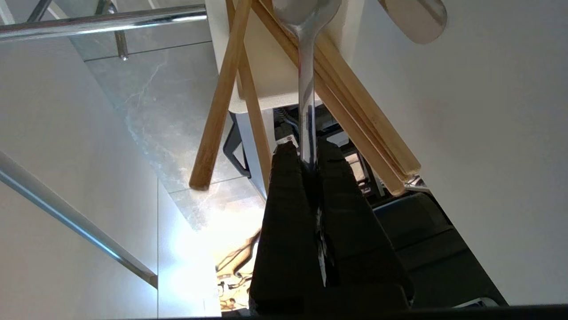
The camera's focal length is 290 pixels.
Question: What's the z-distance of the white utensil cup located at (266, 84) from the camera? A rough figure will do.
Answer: about 179 mm

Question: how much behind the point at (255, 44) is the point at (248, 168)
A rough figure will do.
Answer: about 638 mm

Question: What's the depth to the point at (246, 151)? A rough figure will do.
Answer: about 719 mm

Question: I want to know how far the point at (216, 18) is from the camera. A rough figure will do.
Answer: about 152 mm

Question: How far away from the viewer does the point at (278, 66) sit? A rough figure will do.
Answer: about 176 mm

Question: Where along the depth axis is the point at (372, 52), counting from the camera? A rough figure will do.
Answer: about 201 mm

